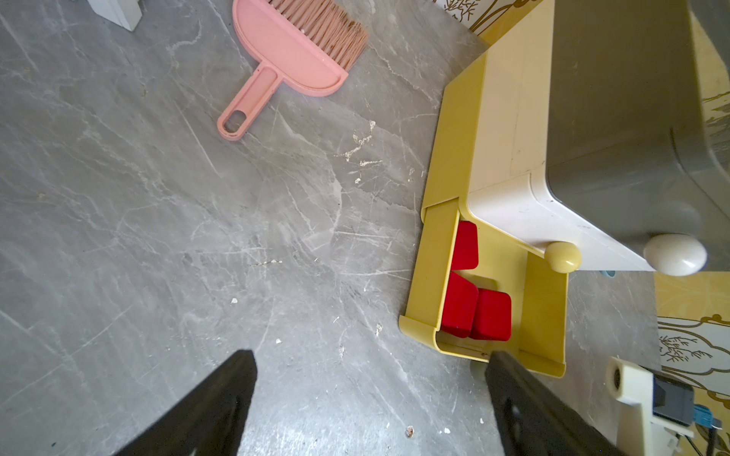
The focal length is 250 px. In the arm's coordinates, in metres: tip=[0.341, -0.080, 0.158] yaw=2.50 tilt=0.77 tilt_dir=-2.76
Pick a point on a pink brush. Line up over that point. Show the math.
Pink brush: at (302, 37)
Where the gripper would land: (291, 308)
Offset right in the image ≈ -0.002 m
Offset up in the image ≈ 0.253 m
Image right, in the arm's axes = (cos(yaw), sin(yaw)) = (cos(2.50), sin(2.50)) = (-0.801, 0.598)
Image up, in the arm's axes = (-sin(yaw), cos(yaw)) = (-0.598, -0.801)
Move = offset right · image right + offset up · image up = -0.002 · (-0.801, 0.598) + 0.253 · (-0.598, -0.801) = (-0.150, -0.204) m
Target = tip + move = (0.341, -0.080) + (-0.150, -0.204) = (0.191, -0.284) m
Length of the move = √((-0.150)² + (-0.204)²) = 0.253 m
Lined up before the move (within 0.02 m)? 0.253 ≥ 0.02, so no
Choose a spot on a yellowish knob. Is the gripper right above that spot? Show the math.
Yellowish knob: at (564, 257)
Where the gripper would land: (291, 308)
Offset right in the image ≈ 0.224 m
Offset up in the image ≈ 0.040 m
Image right, in the arm's axes = (cos(yaw), sin(yaw)) = (cos(2.50), sin(2.50)) = (-0.801, 0.598)
Image up, in the arm's axes = (-sin(yaw), cos(yaw)) = (-0.598, -0.801)
Move = offset right · image right + offset up · image up = 0.224 · (-0.801, 0.598) + 0.040 · (-0.598, -0.801) = (-0.203, 0.102) m
Target = tip + move = (0.341, -0.080) + (-0.203, 0.102) = (0.138, 0.022) m
Length of the move = √((-0.203)² + 0.102²) = 0.227 m
Lined up (within 0.02 m)? 0.227 ≥ 0.02, so no
